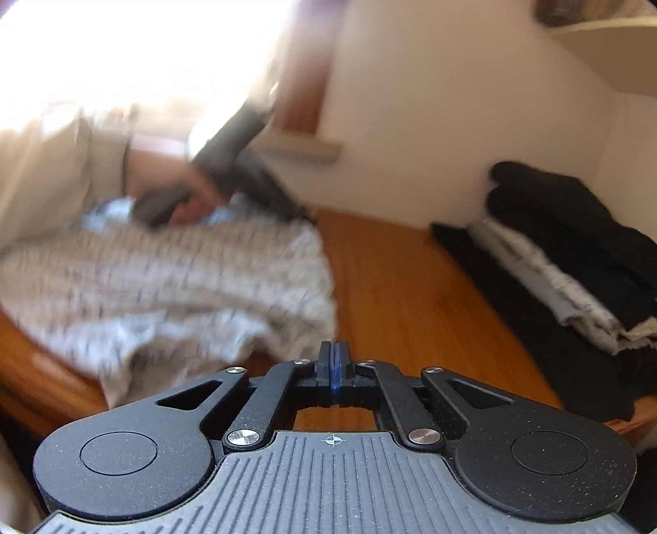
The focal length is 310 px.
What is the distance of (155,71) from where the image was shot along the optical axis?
1.403ft

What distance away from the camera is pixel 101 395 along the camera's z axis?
13.5 cm

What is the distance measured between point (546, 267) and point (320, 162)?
375mm

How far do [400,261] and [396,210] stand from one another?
0.485 ft

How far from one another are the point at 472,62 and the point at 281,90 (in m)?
0.320

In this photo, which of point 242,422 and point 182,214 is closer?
point 242,422

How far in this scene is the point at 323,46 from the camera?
37.8 cm

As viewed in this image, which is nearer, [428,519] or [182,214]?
[428,519]

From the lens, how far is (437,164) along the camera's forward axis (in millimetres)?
475

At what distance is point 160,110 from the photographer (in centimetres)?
46.2

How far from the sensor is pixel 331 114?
0.437 meters

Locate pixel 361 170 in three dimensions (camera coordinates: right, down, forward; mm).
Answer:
(38, -177, 482)

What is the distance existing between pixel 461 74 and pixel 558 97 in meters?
0.212

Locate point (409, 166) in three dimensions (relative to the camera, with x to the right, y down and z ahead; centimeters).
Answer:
(11.9, -18.5, 47.9)

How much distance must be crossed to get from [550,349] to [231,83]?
631 millimetres

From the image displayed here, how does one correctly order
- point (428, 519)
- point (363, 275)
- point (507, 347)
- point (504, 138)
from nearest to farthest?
1. point (428, 519)
2. point (507, 347)
3. point (363, 275)
4. point (504, 138)

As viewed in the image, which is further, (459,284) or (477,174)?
(477,174)

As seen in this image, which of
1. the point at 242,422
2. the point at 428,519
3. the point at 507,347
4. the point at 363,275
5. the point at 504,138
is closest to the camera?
the point at 428,519

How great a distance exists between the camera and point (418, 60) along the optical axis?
0.386 m

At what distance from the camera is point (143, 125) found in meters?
0.467

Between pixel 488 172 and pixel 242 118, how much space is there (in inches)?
16.89

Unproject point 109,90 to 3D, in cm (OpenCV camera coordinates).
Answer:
(-48.1, -39.7, 42.2)

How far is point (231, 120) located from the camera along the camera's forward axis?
0.764 feet
